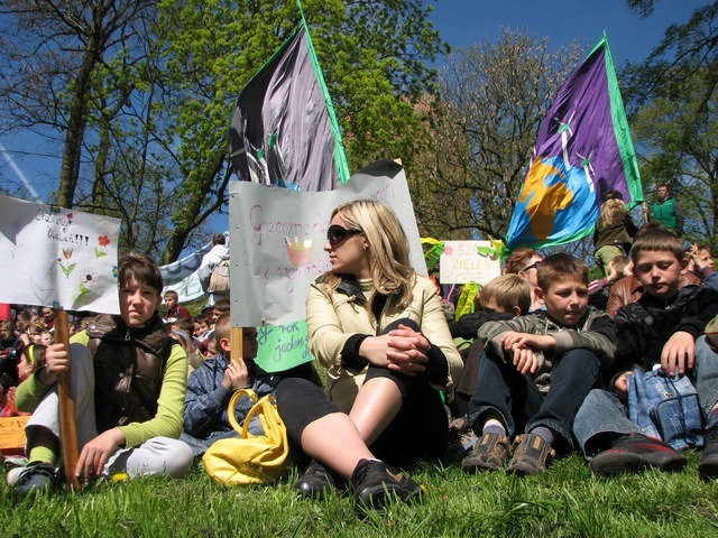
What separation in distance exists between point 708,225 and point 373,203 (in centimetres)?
2647

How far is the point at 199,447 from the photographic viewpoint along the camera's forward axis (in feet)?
12.2

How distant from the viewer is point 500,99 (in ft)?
81.1

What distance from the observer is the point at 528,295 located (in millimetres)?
4652

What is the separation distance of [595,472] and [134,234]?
77.1ft

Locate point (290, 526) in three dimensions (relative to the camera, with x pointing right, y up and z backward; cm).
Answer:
(-21, -77, -201)

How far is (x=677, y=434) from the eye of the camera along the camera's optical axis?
296cm

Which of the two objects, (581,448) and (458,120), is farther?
(458,120)

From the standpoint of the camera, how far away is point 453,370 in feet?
9.82

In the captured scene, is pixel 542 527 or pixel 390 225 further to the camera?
pixel 390 225

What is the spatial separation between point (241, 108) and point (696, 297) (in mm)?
3593

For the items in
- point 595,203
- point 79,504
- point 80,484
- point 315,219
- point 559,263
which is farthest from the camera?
point 595,203

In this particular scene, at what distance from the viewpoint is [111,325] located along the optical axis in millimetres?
3248

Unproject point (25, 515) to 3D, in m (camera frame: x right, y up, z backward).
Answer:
(-1.04, -0.77, -2.11)

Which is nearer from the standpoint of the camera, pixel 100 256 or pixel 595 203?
pixel 100 256

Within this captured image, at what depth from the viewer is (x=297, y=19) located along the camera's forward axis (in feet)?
59.1

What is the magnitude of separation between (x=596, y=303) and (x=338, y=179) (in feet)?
7.60

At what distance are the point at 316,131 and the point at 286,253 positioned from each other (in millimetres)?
1517

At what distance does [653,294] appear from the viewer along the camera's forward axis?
353cm

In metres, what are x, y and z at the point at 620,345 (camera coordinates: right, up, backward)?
(1.32, -0.39, -3.39)

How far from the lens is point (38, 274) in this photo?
2.79m

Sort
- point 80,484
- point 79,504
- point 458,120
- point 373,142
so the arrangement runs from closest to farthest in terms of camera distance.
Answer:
point 79,504 < point 80,484 < point 373,142 < point 458,120

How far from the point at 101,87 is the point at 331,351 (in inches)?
760
